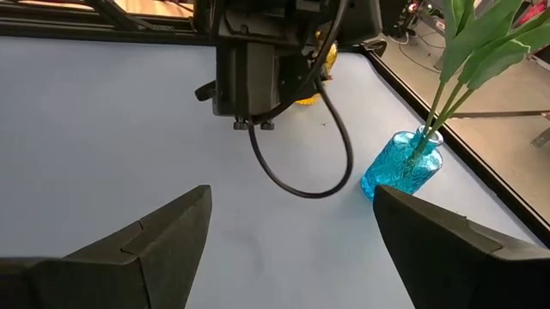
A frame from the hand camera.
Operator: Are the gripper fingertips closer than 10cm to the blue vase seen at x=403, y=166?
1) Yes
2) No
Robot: 2
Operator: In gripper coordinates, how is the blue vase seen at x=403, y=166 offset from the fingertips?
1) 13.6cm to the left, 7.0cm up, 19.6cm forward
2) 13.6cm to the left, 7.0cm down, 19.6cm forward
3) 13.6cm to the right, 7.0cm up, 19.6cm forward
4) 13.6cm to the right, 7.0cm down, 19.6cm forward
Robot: 4
